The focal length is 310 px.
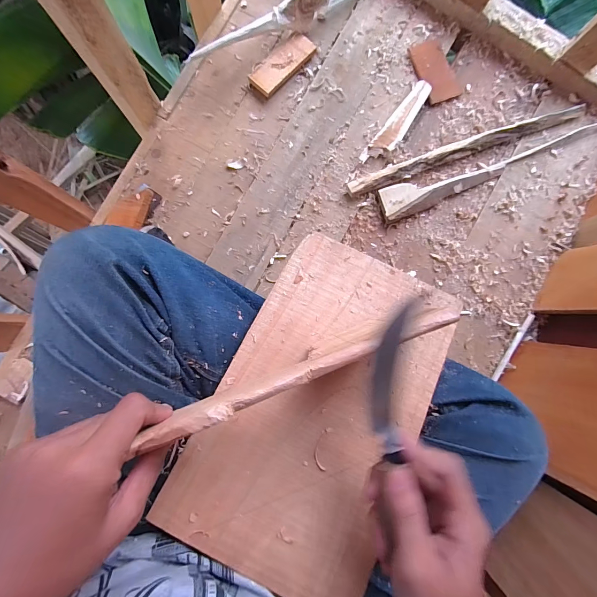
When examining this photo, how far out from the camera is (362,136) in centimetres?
53.5

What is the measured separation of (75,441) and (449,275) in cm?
52.8

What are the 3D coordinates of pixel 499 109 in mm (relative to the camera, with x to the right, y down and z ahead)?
(350, -330, 550)

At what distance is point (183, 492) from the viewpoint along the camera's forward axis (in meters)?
0.286

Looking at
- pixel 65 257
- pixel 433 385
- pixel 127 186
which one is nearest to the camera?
pixel 65 257

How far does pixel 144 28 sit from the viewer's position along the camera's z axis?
875 millimetres

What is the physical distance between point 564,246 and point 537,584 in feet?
1.556

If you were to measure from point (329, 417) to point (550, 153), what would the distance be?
23.54 inches

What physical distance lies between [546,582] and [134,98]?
76.4 centimetres

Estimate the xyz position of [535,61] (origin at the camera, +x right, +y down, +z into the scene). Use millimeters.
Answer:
(408, -408, 544)

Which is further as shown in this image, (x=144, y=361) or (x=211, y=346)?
(x=211, y=346)

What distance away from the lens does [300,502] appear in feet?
0.954

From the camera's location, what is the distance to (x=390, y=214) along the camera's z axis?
1.682 feet

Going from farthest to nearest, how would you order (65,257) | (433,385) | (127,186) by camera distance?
(127,186) > (433,385) > (65,257)

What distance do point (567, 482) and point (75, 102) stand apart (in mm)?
1170

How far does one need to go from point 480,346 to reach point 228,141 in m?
0.535

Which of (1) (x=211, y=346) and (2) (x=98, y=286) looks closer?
(2) (x=98, y=286)

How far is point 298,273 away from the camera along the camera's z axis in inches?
13.73

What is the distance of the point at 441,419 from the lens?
0.328 metres

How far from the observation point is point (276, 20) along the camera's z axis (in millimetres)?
487

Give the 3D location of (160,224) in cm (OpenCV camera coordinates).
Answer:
(-22.4, -11.9, 51.0)

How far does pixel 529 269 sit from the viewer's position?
20.89 inches

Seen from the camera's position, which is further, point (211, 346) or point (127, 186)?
point (127, 186)
